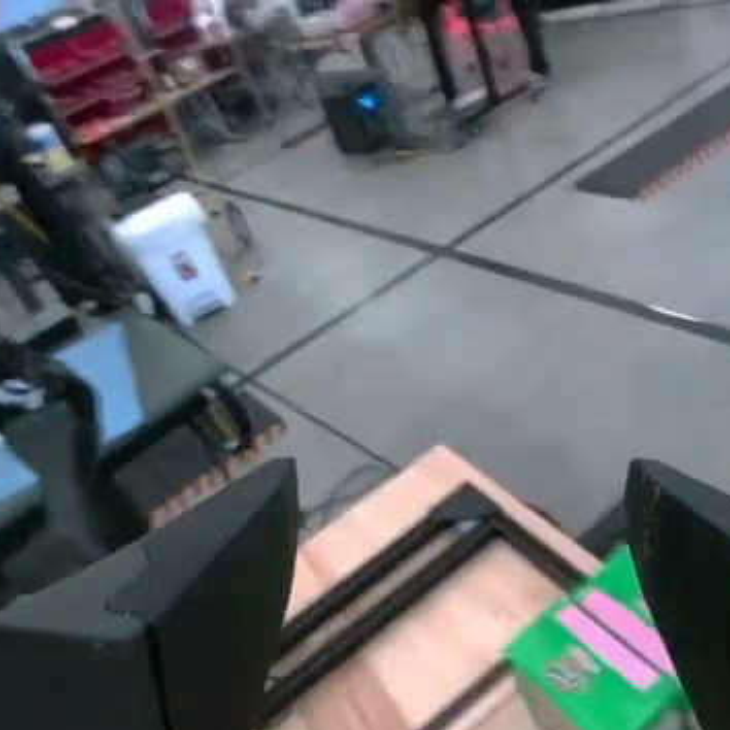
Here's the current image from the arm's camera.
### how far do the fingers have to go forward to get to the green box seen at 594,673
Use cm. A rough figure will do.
14 cm

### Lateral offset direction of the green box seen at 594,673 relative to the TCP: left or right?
right

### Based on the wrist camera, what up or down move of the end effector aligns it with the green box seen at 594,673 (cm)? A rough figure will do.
down by 17 cm

